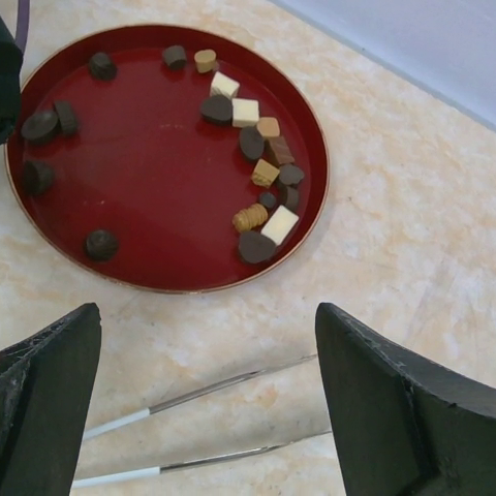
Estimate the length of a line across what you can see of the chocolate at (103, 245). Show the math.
Real size ≈ 2.8 cm
Edge pixels: (84, 245), (118, 245)
Apparent size = 118 − 84 = 34 px
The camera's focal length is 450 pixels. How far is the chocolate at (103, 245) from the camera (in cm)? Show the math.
Distance from the camera = focal length × real size / apparent size = 450 × 2.8 / 34 = 37.1 cm
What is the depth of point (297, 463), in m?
0.352
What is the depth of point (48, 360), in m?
0.099
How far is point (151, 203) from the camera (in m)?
0.416
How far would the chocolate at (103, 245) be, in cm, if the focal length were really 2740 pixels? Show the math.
Distance from the camera = focal length × real size / apparent size = 2740 × 2.8 / 34 = 225.6 cm
